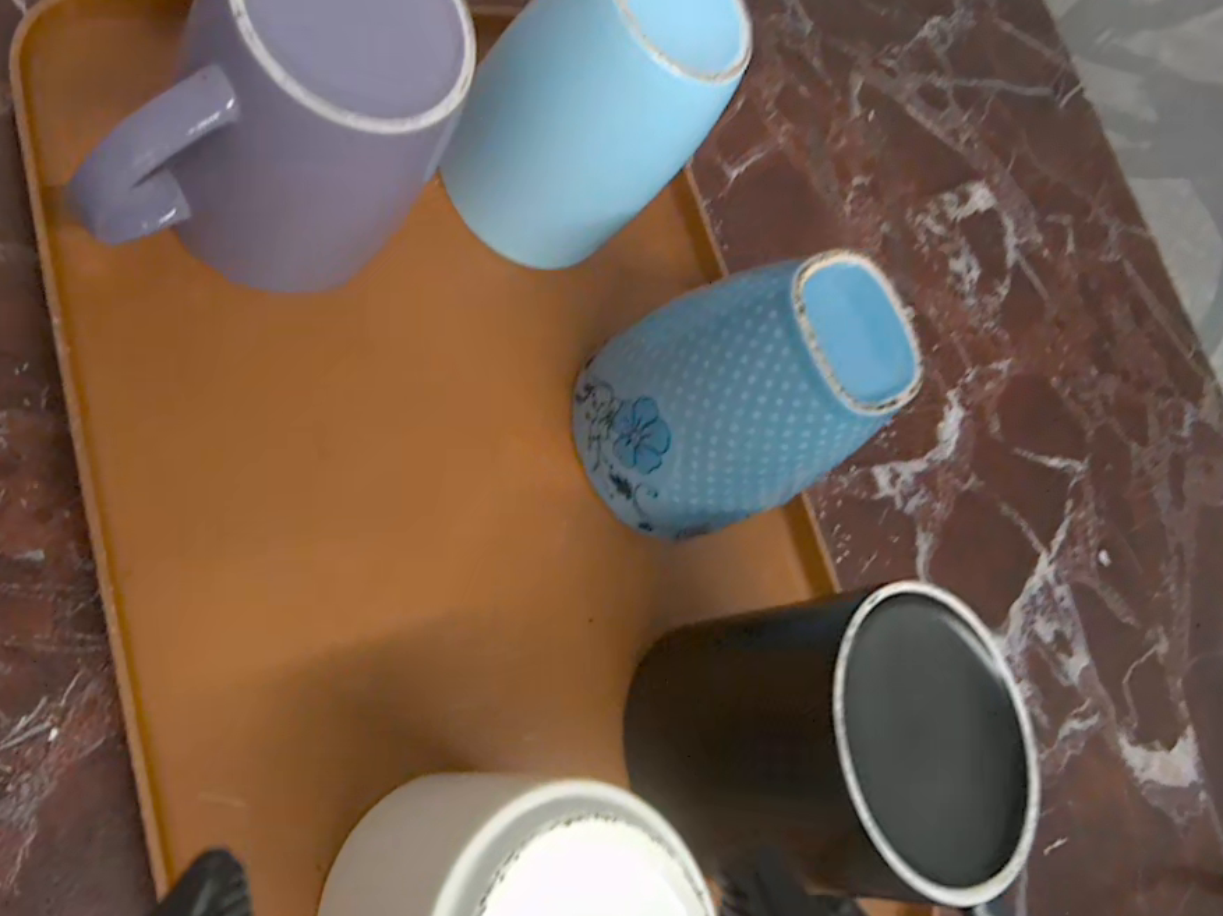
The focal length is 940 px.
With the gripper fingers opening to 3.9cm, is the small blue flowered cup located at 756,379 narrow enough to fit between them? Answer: no
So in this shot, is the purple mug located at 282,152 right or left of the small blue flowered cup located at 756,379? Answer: left
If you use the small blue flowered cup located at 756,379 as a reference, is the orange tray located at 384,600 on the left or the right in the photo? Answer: left
